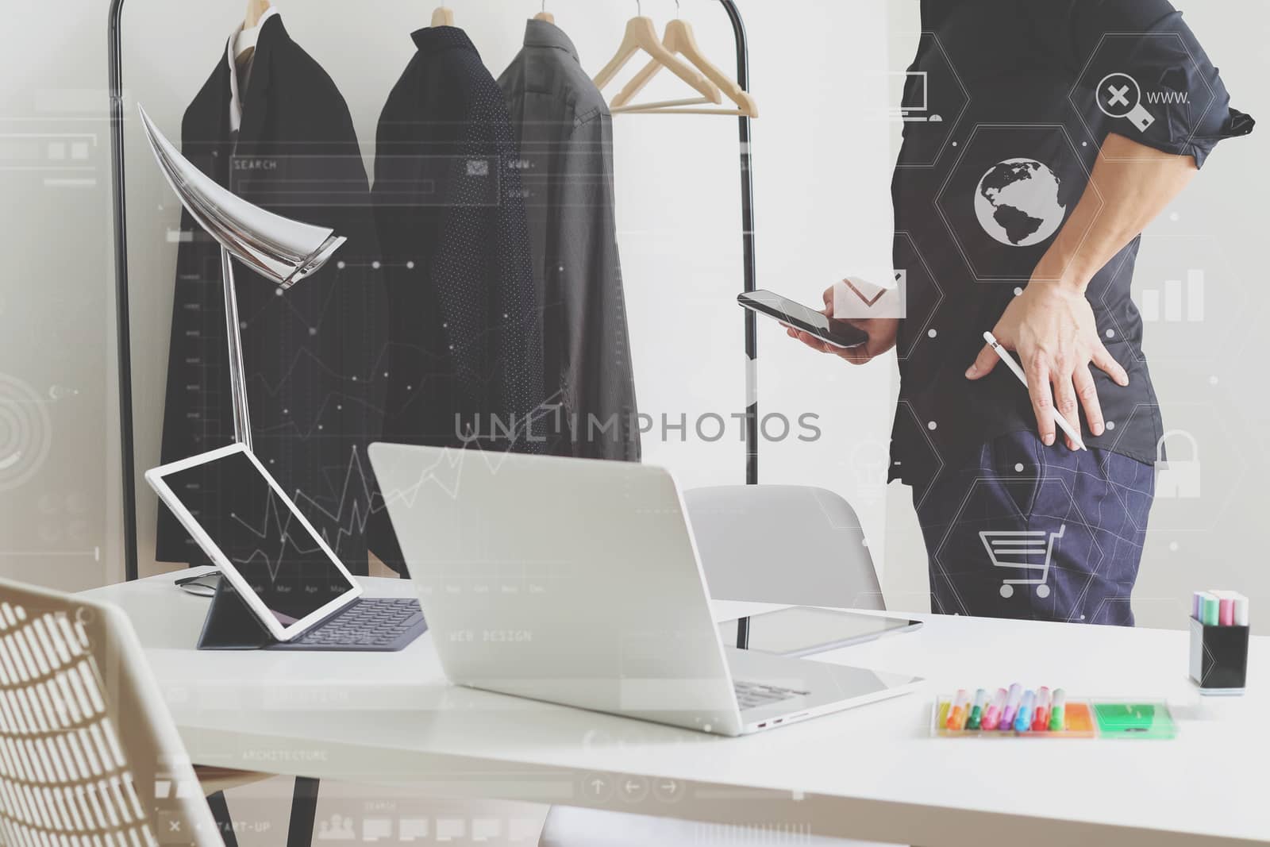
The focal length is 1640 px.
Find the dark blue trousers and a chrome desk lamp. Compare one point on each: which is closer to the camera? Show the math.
Dark blue trousers: pixel (1038, 531), depth ≈ 232.9 cm
Chrome desk lamp: pixel (241, 244), depth ≈ 207.9 cm
Depths: 207.9 < 232.9
Closer: chrome desk lamp
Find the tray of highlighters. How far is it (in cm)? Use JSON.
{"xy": [1076, 720], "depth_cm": 135.3}
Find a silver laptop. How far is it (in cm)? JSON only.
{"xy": [587, 592], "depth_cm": 133.4}
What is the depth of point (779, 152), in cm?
295.2
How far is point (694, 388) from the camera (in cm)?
300.9
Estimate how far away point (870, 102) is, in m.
2.891
